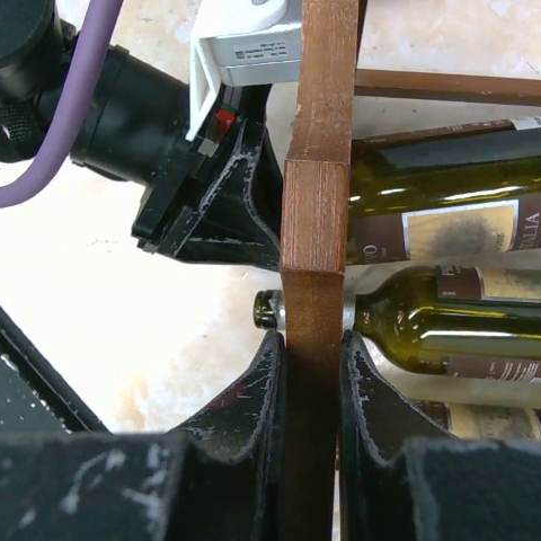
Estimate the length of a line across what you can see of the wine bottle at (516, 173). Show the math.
Real size ≈ 6.9 cm
Edge pixels: (510, 121), (525, 248)
Size in pixels = sqrt((525 - 510)^2 + (248 - 121)^2) = 128 px
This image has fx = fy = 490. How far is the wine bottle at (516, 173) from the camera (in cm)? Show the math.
Depth = focal length * real size / size in pixels = 490 * 6.9 / 128 = 26.4 cm
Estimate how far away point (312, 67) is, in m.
0.13
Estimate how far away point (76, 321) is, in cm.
37.5
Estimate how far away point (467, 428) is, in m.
0.31
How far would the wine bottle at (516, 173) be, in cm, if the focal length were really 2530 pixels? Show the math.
Depth = focal length * real size / size in pixels = 2530 * 6.9 / 128 = 136.4 cm
